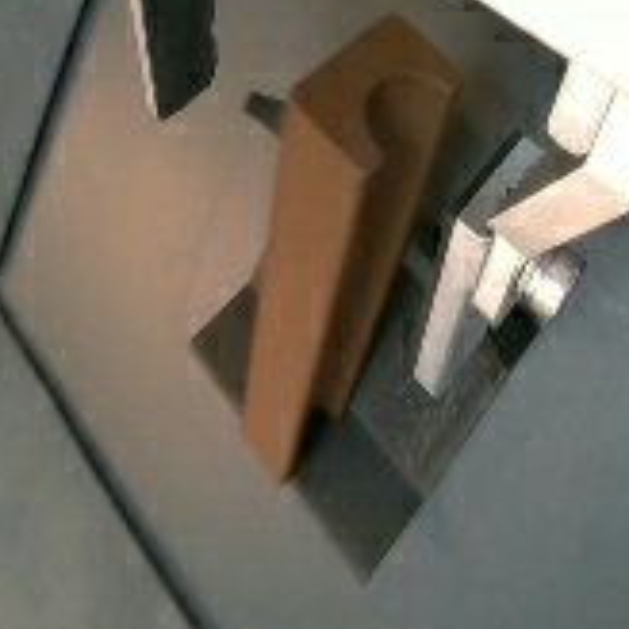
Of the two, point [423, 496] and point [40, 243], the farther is point [40, 243].
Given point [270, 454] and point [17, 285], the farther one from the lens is point [17, 285].
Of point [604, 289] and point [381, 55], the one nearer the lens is point [381, 55].
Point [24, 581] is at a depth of 34.9 centimeters.
